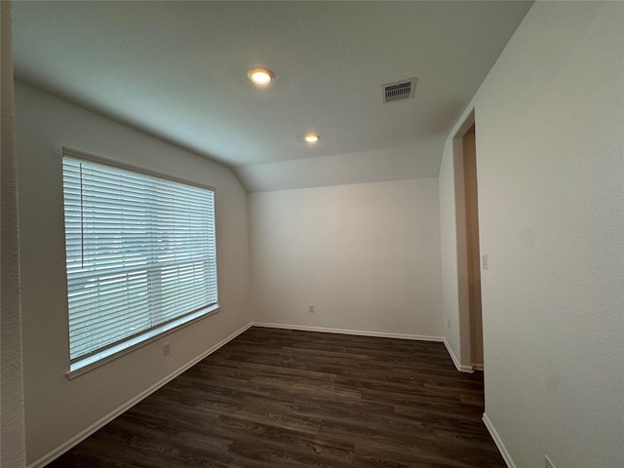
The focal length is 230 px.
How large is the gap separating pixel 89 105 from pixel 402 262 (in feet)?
11.9

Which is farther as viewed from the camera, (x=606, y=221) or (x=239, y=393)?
(x=239, y=393)

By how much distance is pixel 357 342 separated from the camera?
3.10 meters

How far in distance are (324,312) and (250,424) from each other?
1912 millimetres

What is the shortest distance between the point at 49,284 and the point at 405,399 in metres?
2.86

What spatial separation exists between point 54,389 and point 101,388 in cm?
32

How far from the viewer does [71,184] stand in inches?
66.1

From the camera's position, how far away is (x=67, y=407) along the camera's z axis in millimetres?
1586

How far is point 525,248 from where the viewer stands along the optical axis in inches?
46.3

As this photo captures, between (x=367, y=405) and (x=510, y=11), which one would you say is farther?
(x=367, y=405)

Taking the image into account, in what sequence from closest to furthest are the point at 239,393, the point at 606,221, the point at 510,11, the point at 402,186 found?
the point at 606,221 < the point at 510,11 < the point at 239,393 < the point at 402,186

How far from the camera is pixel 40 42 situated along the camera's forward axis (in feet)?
3.82

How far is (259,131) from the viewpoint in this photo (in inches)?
87.6

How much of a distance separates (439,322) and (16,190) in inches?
147

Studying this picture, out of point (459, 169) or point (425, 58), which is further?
point (459, 169)

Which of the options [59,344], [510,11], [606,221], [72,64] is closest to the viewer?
[606,221]

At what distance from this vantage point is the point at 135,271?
2.11 m

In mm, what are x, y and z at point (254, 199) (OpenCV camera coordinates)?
(-971, -589, 3834)

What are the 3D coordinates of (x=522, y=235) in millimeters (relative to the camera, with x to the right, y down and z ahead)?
(1115, 8, 1194)

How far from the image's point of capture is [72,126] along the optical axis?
168cm

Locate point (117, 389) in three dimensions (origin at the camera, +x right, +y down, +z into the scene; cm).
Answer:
(-163, 130, 189)

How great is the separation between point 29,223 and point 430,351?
3.86 meters

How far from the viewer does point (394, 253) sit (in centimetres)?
326
